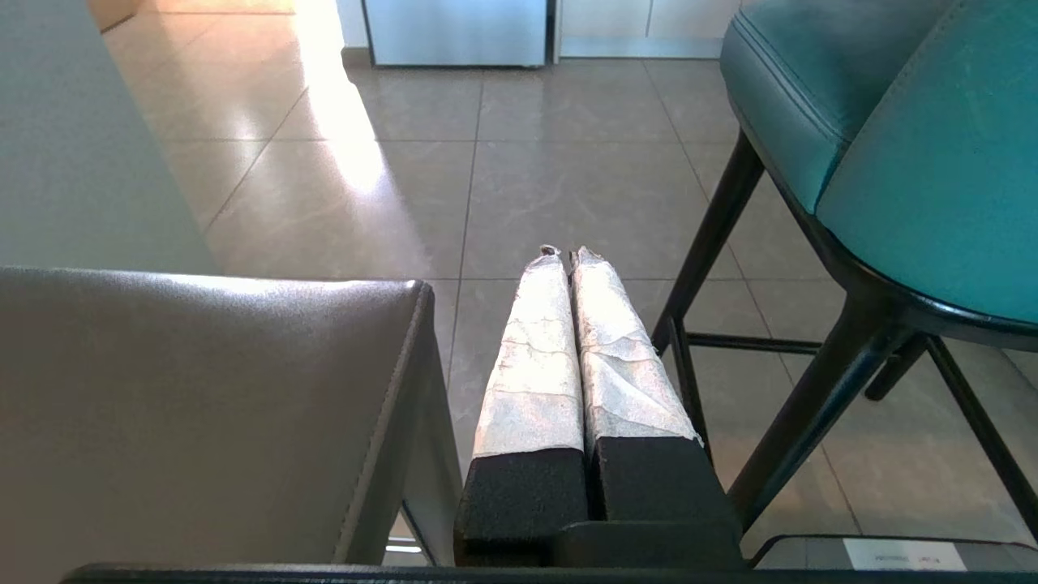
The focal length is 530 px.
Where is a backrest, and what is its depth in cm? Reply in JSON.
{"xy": [928, 205], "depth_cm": 27.0}
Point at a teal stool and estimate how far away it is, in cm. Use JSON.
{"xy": [945, 179], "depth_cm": 25.7}
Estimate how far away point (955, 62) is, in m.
0.230
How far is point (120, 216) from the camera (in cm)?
80.9
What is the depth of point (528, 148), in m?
1.505
